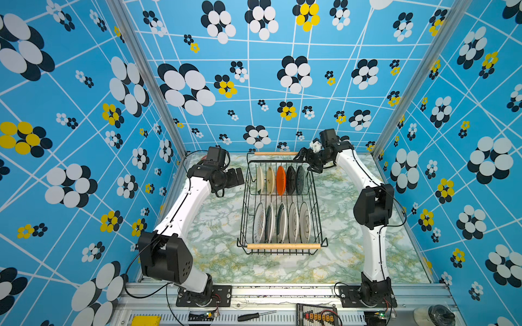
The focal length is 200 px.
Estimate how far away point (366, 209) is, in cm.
58.0
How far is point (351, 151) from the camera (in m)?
0.701
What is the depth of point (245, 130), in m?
1.144
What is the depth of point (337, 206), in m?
0.997
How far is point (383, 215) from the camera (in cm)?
60.1
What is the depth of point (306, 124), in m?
1.110
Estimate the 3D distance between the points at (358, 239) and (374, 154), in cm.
59.1
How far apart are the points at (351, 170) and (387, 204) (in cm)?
14.5
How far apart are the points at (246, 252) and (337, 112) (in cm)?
82.6
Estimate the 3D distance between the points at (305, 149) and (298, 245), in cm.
41.8
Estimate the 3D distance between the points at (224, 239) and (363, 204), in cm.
59.8
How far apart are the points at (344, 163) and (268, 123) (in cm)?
54.8
